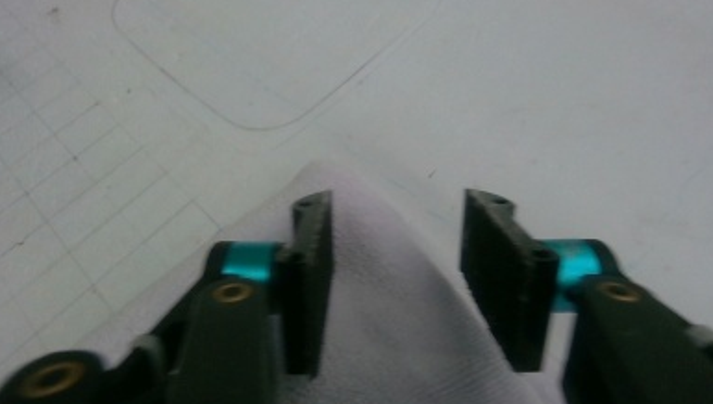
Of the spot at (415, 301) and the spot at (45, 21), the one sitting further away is the spot at (45, 21).
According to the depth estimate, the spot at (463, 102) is 17.3 cm from the camera.
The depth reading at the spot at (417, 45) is 19.0 cm.
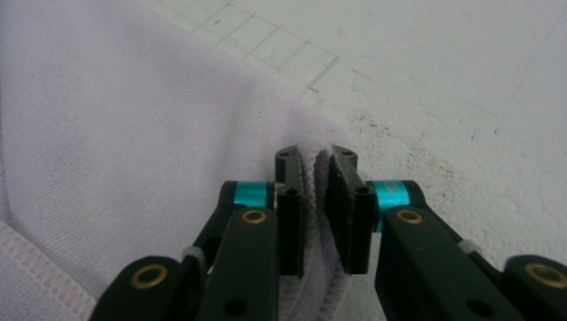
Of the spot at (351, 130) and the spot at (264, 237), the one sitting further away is the spot at (351, 130).
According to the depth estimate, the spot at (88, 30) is 16.1 cm from the camera.
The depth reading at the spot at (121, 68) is 14.4 cm.
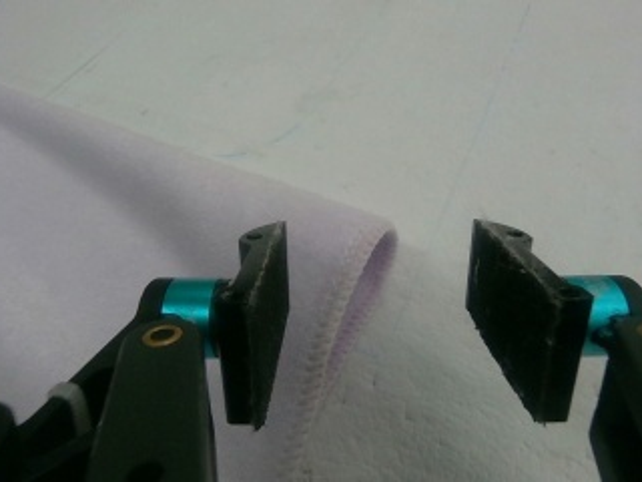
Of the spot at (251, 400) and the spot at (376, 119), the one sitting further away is the spot at (376, 119).
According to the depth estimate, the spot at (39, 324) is 15.1 cm from the camera.
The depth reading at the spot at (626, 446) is 6.3 cm.
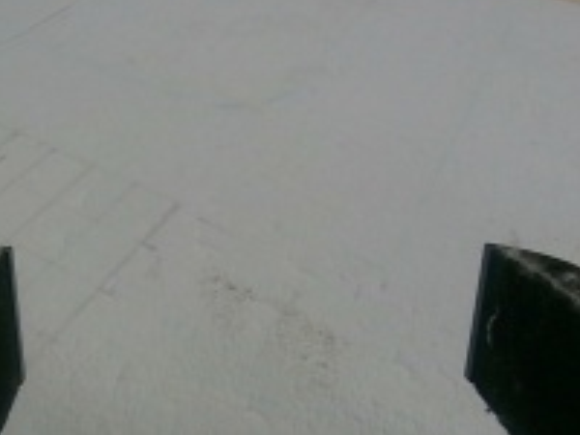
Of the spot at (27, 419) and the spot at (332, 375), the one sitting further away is the spot at (332, 375).
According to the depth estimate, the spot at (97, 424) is 16.0 cm from the camera.
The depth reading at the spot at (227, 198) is 23.2 cm.
